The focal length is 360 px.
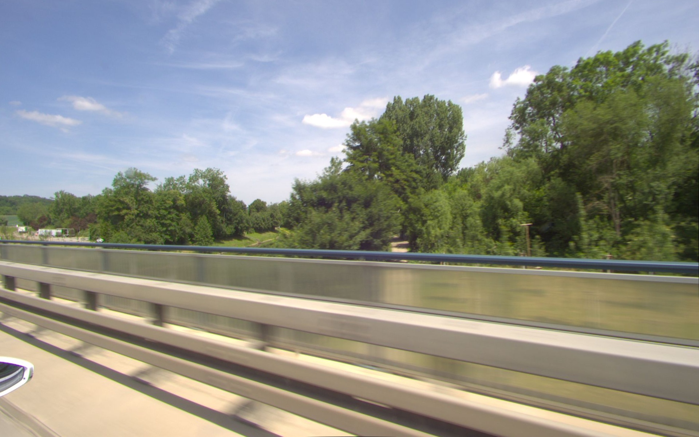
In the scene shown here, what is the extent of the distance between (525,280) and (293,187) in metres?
20.8

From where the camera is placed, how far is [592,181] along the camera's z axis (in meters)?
38.7

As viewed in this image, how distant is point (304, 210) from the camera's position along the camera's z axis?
26.3 metres

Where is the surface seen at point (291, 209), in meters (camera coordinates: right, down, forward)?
(-4.38, -1.14, 26.65)

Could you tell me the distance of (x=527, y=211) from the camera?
40.5 m

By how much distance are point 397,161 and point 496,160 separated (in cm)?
1382

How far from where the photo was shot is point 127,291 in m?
3.34

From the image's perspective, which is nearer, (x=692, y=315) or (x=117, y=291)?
(x=117, y=291)

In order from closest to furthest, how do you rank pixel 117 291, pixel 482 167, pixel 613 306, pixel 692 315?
1. pixel 117 291
2. pixel 692 315
3. pixel 613 306
4. pixel 482 167

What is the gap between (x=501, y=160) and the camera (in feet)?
151

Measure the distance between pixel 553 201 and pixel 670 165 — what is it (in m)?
9.53

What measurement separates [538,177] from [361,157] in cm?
1933

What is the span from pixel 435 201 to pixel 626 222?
1859 centimetres

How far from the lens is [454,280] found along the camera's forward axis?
32998mm

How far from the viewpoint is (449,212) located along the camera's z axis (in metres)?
43.2

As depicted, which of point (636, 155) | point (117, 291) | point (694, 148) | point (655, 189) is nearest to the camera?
point (117, 291)

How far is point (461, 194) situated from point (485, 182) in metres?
5.24

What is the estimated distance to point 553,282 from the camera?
28668 mm

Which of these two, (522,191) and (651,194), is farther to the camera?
(522,191)

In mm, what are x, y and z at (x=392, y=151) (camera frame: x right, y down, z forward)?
(4885, -8124, 40971)

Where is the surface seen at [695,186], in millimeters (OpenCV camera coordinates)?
(28869, -3136, 29875)

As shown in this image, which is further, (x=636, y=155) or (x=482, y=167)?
(x=482, y=167)

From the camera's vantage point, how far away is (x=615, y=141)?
31884 mm
